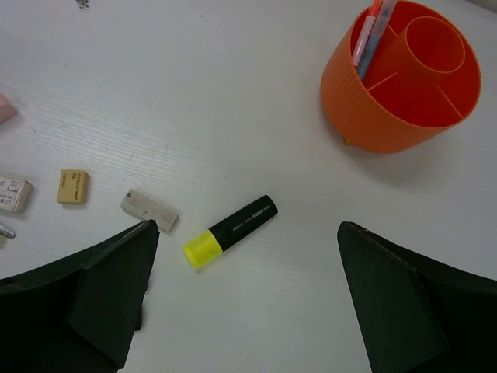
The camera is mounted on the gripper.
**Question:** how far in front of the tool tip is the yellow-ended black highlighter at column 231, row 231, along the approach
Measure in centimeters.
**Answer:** 8.3 centimeters

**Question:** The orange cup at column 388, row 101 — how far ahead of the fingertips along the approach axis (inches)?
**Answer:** 7.7 inches

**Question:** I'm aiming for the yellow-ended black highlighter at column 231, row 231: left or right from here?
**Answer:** left

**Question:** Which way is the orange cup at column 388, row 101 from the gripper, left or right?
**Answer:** right

